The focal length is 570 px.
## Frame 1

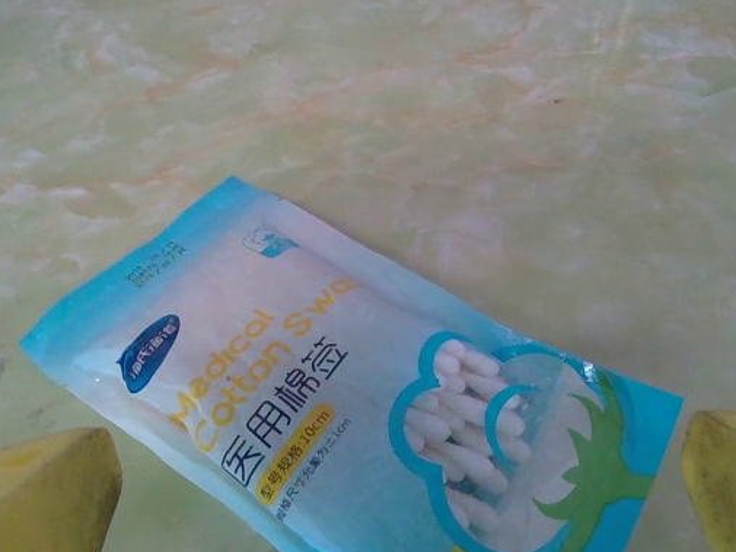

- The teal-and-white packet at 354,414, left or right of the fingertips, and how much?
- Left 0.4 inches.
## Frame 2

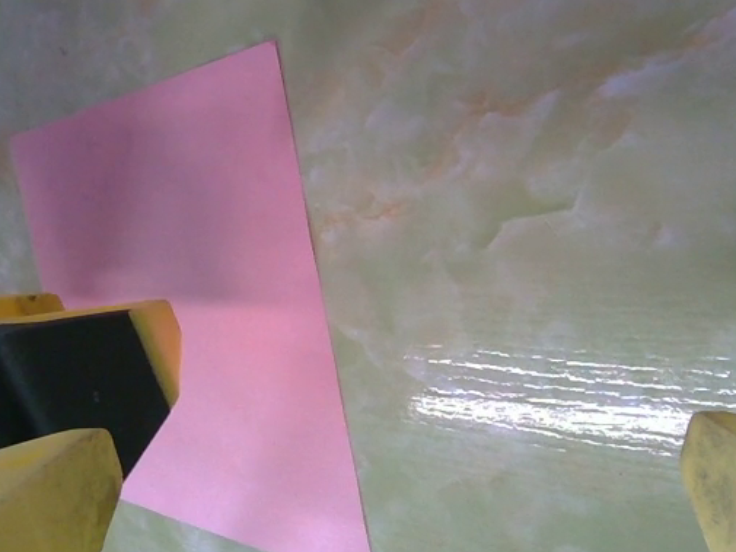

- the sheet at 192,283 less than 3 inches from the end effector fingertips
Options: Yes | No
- No
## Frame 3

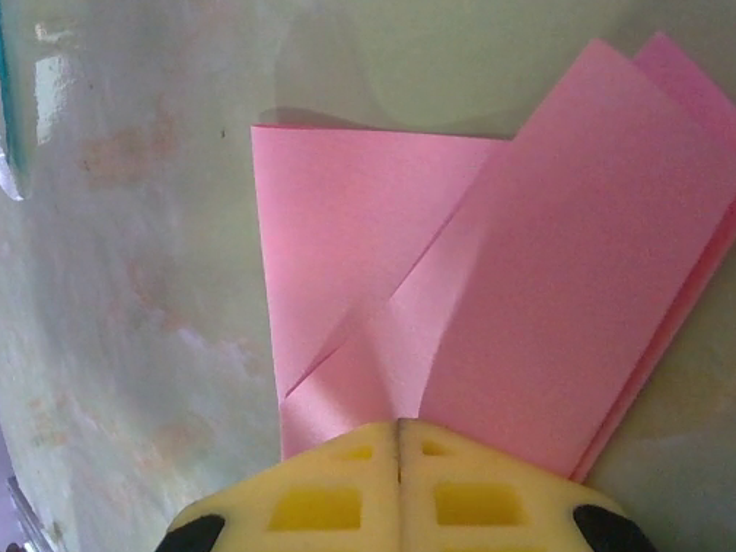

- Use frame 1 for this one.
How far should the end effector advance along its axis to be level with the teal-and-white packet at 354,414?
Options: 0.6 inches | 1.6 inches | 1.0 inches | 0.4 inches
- 1.6 inches
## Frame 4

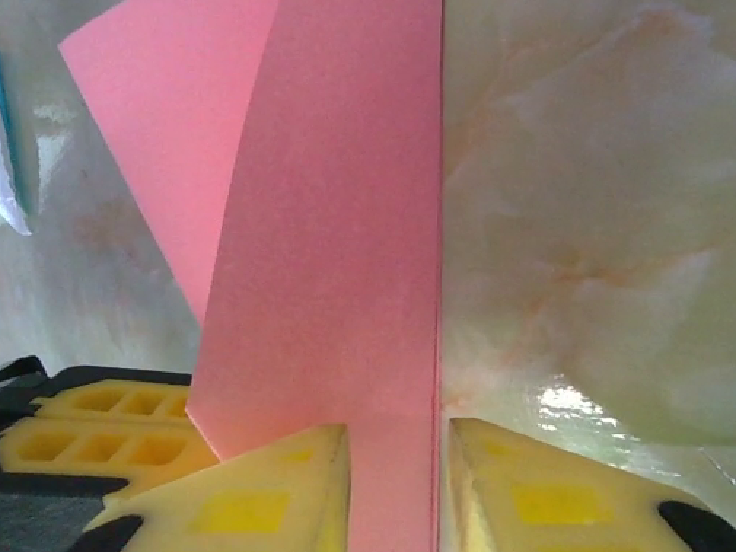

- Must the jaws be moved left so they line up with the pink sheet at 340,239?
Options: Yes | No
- Yes
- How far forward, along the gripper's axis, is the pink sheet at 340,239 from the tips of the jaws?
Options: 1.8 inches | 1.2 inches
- 1.2 inches
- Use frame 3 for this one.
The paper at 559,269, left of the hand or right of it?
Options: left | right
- right
